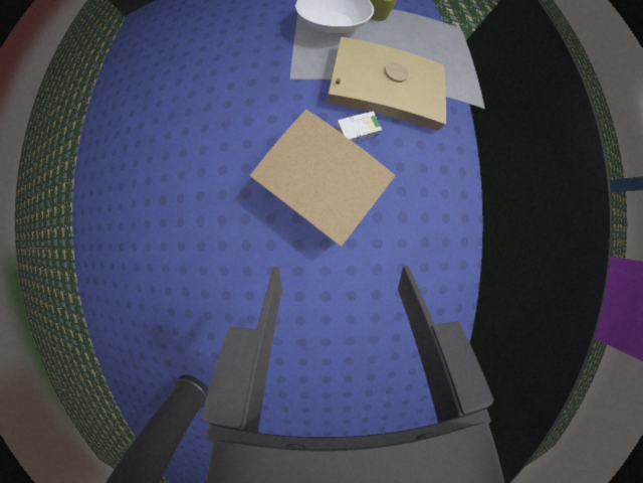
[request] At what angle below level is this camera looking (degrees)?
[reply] 86°.
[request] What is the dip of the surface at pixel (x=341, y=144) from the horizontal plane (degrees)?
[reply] 0°.
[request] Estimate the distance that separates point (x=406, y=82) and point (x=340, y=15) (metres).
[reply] 0.242 meters.
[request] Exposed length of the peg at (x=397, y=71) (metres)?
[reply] 0.008 meters.
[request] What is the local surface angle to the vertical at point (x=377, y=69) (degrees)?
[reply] 90°.
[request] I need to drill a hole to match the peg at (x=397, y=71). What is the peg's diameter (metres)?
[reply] 0.043 meters.
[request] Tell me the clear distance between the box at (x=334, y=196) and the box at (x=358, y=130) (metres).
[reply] 0.013 meters.
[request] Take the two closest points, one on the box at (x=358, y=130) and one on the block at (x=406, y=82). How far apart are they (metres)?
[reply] 0.011 meters.
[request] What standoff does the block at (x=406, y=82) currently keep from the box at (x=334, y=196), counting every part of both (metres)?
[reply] 0.060 meters.
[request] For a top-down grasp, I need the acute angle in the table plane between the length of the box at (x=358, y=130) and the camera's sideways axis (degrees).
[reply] 20°.
